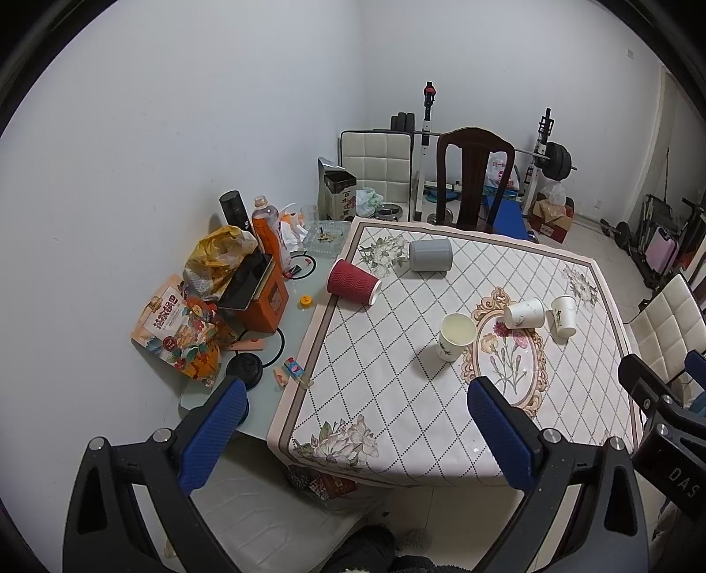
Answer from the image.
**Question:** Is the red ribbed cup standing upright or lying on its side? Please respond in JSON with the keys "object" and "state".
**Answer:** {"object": "red ribbed cup", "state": "lying on its side"}

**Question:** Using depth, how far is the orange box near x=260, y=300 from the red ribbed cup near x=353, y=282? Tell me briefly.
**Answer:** Straight line: 8.2 in.

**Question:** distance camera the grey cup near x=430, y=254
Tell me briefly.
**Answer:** Approximately 25.9 in.

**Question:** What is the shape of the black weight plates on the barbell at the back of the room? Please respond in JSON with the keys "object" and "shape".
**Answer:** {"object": "weight plates", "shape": "round"}

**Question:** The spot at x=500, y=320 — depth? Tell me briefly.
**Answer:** Somewhere near 23.4 in.

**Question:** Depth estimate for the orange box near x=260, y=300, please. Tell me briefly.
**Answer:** Somewhere near 21.1 in.

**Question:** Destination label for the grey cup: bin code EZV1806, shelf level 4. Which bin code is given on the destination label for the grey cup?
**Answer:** Bin code EZV1806

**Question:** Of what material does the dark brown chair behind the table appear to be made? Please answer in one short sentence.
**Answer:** The dark brown chair appears to be made of wood.

